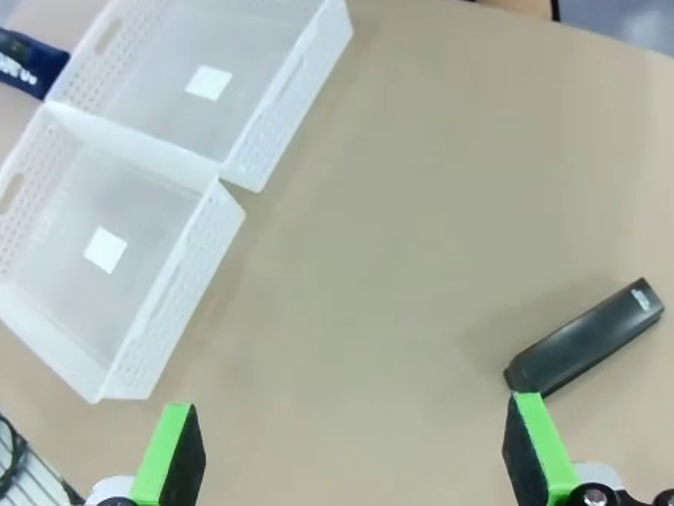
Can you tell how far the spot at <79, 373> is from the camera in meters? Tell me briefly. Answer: 0.450 meters, roughly.
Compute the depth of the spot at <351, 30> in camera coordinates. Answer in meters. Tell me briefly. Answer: Close to 0.535 meters.
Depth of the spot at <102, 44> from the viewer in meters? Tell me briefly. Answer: Somewhere near 0.596 meters.
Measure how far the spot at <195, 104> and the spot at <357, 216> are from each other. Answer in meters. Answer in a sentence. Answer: My estimate is 0.237 meters.
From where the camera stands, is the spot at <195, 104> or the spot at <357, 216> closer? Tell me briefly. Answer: The spot at <357, 216>, by the look of it.
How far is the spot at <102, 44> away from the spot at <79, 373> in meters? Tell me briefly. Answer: Somewhere around 0.378 meters.
